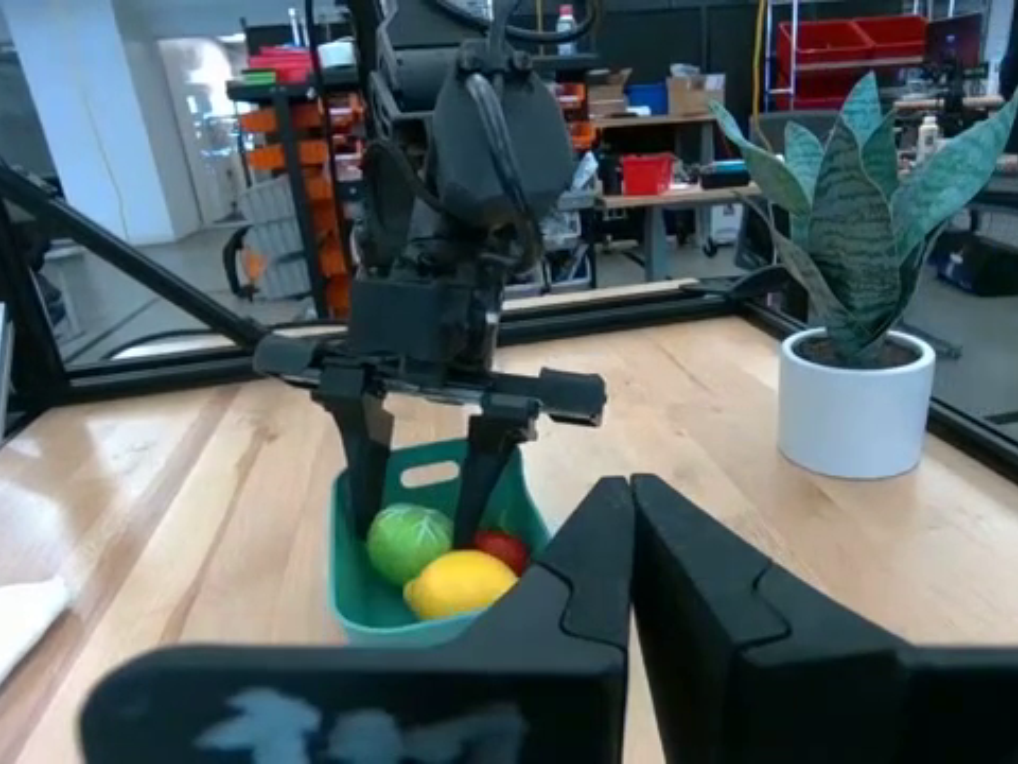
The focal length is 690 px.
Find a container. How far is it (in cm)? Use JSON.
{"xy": [647, 170], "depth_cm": 229.5}
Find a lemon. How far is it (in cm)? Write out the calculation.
Position in the image: (463, 580)
Opposite edges: (404, 596), (509, 569)
Size in the image = sqrt((509 - 404)**2 + (596 - 569)**2) = 108 px
Physical size ~ 5.1 cm
Depth = focal length * physical size / size in the image = 690 * 5.1 / 108 = 32.6 cm
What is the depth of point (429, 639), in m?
0.268
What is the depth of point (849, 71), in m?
3.581
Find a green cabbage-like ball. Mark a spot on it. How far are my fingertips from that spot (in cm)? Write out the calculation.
Where the fingertips would meet: at (626, 502), depth ~ 10.9 cm
Green cabbage-like ball: at (412, 529), depth ~ 34.4 cm
Forward = object depth - fingertip depth = 34.4 - 10.9 = 23.5 cm
Right of the fingertips ~ -8.4 cm
Down from the fingertips ~ 5.4 cm
Distance = sqrt(forward**2 + right**2 + down**2) = sqrt(23.5**2 + (-8.4)**2 + 5.4**2) = 25.5 cm
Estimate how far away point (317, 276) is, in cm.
254.2
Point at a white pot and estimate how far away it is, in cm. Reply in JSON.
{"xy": [849, 410], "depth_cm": 42.6}
